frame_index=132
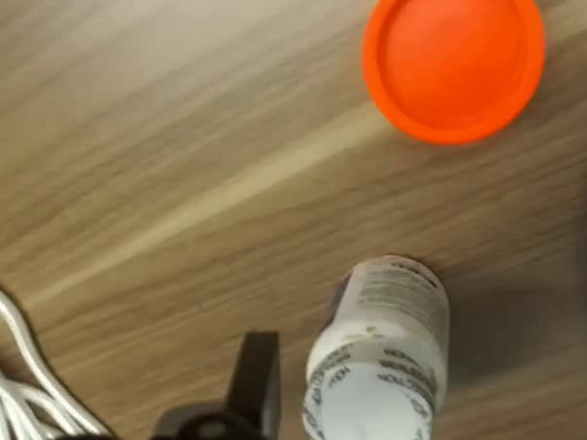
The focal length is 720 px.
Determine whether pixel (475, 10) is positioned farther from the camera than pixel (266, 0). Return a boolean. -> False
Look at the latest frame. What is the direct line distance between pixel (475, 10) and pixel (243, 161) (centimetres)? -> The Euclidean distance from pixel (475, 10) to pixel (243, 161) measures 11.4 centimeters.
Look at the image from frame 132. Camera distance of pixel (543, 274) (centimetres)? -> The range from the camera to pixel (543, 274) is 26.8 centimeters.
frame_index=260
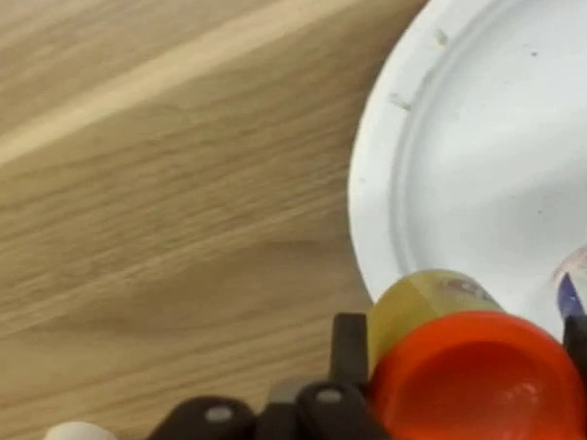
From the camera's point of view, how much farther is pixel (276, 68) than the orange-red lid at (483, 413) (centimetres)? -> How much farther pixel (276, 68) is than the orange-red lid at (483, 413) from the camera: 12.6 centimeters.
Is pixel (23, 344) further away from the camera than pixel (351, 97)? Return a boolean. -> True
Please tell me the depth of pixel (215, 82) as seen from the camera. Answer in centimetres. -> Pixel (215, 82) has a depth from the camera of 28.3 centimeters.
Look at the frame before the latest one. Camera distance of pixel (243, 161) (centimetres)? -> The distance from the camera to pixel (243, 161) comes out to 28.2 centimeters.
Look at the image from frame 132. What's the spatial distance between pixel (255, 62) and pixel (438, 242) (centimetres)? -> Pixel (438, 242) lies at a distance from pixel (255, 62) of about 9.7 centimeters.
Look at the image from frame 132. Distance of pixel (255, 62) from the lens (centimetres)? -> Relative to the camera, pixel (255, 62) sits at a depth of 27.0 centimeters.
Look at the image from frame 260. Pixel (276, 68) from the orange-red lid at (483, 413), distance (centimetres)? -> Pixel (276, 68) and the orange-red lid at (483, 413) sit about 16.8 centimeters from each other.
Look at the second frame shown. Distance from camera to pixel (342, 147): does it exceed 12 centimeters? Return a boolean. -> True
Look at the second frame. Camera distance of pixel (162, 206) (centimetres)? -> The camera depth at pixel (162, 206) is 30.9 centimeters.
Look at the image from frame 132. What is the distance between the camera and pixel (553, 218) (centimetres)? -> The z-distance from the camera to pixel (553, 218) is 26.1 centimeters.
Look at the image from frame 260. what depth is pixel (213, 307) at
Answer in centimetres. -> Looking through the camera, pixel (213, 307) is about 33.0 centimeters away.
